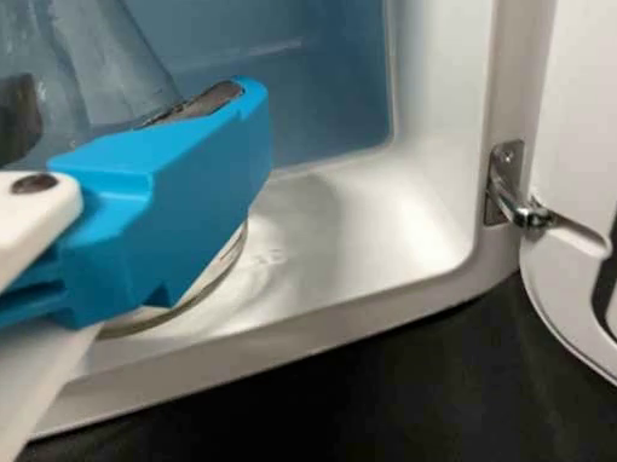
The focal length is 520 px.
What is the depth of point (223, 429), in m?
0.18
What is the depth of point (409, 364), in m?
0.20
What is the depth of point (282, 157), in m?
0.25
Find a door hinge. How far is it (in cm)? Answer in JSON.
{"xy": [506, 204], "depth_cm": 17.3}
